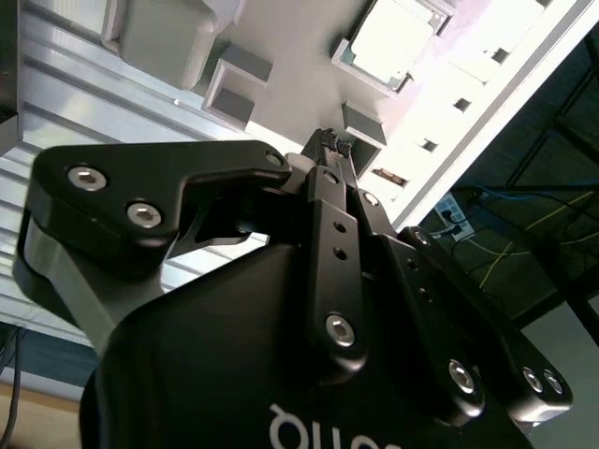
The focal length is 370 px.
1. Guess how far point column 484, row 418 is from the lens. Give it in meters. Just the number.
0.080
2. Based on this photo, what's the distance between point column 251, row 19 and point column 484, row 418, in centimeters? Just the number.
25.7
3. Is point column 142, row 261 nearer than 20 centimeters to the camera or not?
Yep
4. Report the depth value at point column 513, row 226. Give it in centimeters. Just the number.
131.4
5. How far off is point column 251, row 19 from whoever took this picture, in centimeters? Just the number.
24.8
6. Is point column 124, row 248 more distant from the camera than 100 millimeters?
Nope
